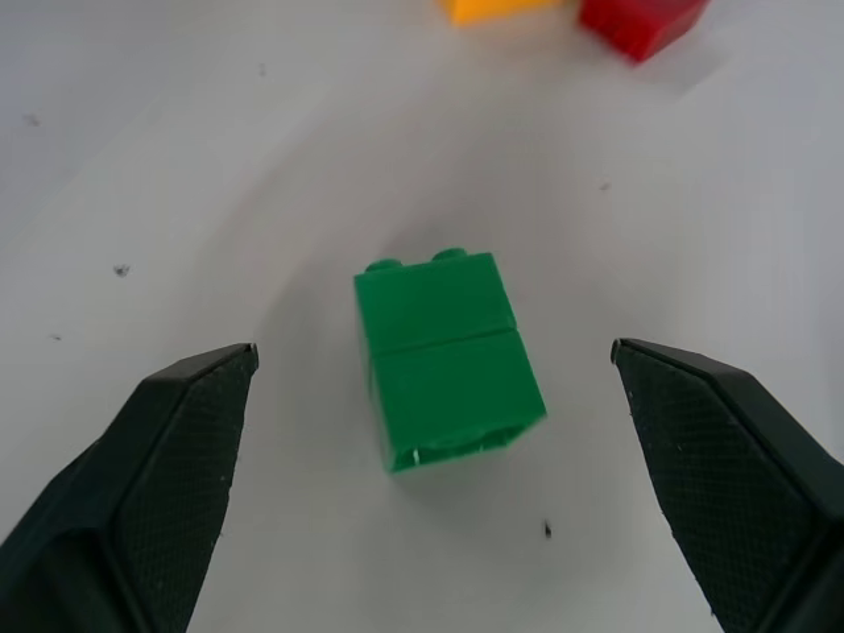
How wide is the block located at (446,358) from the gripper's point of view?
Approximately 1.3 in.

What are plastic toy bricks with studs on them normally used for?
They are normally snapped together to build things during play.

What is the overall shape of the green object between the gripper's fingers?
It is a rectangular box shape with small round studs at one end.

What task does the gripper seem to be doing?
Picking up a toy brick

